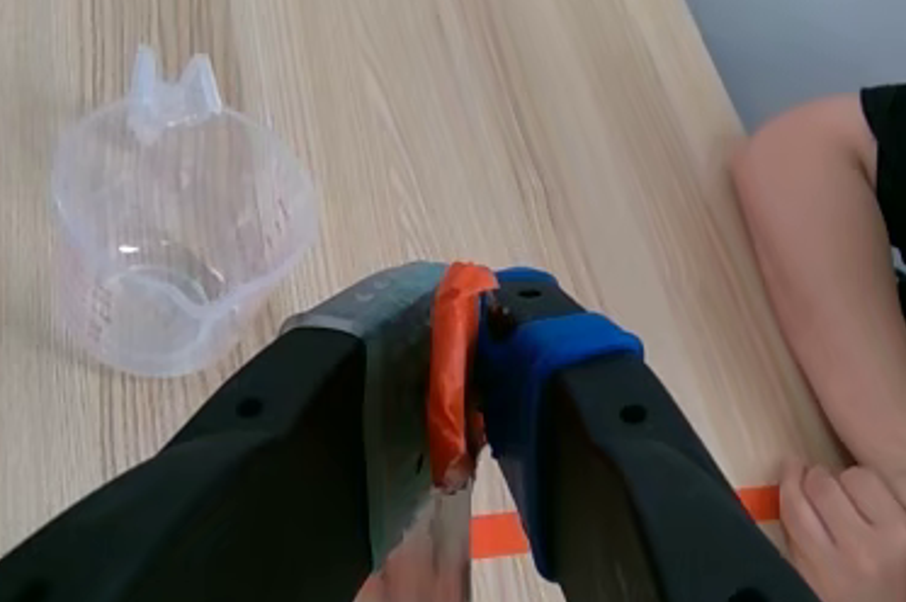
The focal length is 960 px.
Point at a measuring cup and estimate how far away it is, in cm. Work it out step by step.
Location: (183, 200)
Edges: (69, 328), (253, 121)
Size in the image = sqrt((253 - 69)^2 + (328 - 121)^2) = 277 px
True size ≈ 10.9 cm
Depth = focal length * true size / size in the image = 960 * 10.9 / 277 = 37.8 cm
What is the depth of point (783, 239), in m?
0.623
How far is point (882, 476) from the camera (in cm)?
51.7
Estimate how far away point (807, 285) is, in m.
0.604
